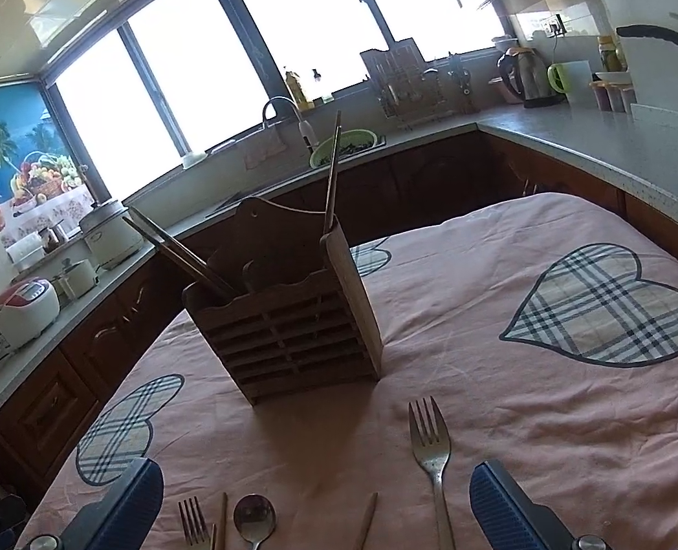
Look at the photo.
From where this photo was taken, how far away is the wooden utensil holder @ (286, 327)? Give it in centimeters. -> 32.3
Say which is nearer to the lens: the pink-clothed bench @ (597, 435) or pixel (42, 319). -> pink-clothed bench @ (597, 435)
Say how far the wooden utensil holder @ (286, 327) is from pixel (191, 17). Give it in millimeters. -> 2159
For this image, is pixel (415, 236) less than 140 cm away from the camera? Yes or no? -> Yes
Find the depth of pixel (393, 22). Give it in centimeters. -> 167.3
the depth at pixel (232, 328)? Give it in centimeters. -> 33.2
